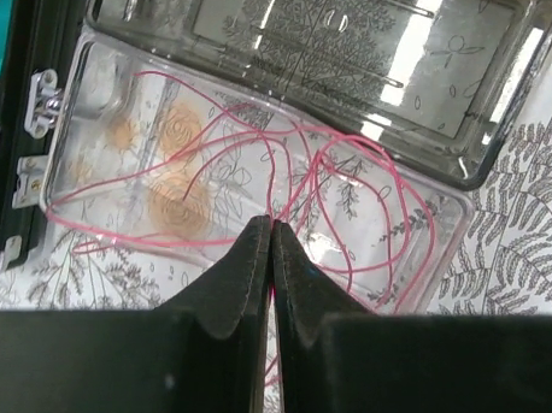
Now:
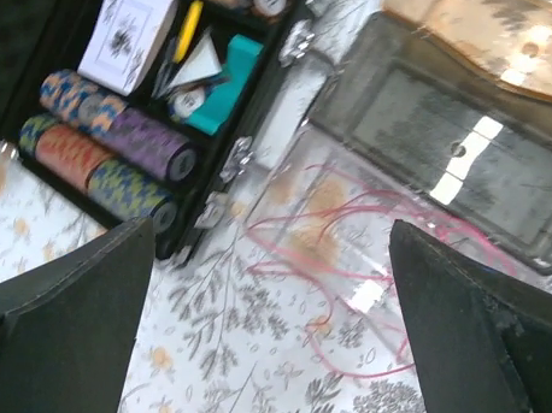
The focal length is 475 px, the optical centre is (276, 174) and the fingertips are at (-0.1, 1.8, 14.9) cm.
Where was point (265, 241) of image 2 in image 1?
[120, 202]
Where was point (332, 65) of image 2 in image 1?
out of view
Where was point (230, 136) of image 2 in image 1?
[22, 73]
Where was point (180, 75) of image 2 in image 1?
out of view
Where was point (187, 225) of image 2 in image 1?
[2, 209]
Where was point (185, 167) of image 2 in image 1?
out of view
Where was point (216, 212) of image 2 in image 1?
[35, 183]
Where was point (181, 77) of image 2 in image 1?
out of view
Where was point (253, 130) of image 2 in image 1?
[59, 57]
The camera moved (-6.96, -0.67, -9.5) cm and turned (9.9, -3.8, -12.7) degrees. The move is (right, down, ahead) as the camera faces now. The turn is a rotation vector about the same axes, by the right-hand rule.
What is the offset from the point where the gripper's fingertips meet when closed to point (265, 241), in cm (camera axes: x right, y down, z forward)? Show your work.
Same point in image 1: (120, 202)
Lens distortion: small
Without the rotation = (120, 202) rotated by (-9.9, 3.8, 12.7) degrees = (140, 252)
Disparity in x = 140 - 265 = -125 px
Pixels from centre = 140 - 276 = -136 px
Depth = (focal length × move right - pixels from centre × move ahead) / disparity = (475 × (-6.96) - (-136) × (-9.5)) / (-125) = (-3306 - 1292) / (-125) = -4598 / (-125) = 36.8 cm
Right of the camera = (x - centre x) × depth / focal length = (265 - 276) × 36.8 / 475 = -0.9 cm
Down from the camera = (y - centre y) × depth / focal length = (241 - 174) × 36.8 / 475 = 5.2 cm
From the fingertips = (right, down, depth) - fingertips = (-0.9, 5.2, 36.8) - (-0.1, 1.8, 14.9) = (-0.8, 3.4, 21.9) cm
Is that point where the fingertips would close? no
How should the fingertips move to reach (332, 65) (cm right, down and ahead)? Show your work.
Same point in image 1: out of view, so can't triangulate
Depth ≈ 34.4 cm
Right of the camera = (x - centre x) × depth / focal length = (332 - 276) × 34.4 / 475 = 4.1 cm
Down from the camera = (y - centre y) × depth / focal length = (65 - 174) × 34.4 / 475 = -7.9 cm
From the fingertips = (right, down, depth) - fingertips = (4.1, -7.9, 34.4) - (-0.1, 1.8, 14.9) = (4.2, -9.7, 19.5) cm
Is that point where the fingertips would close? no
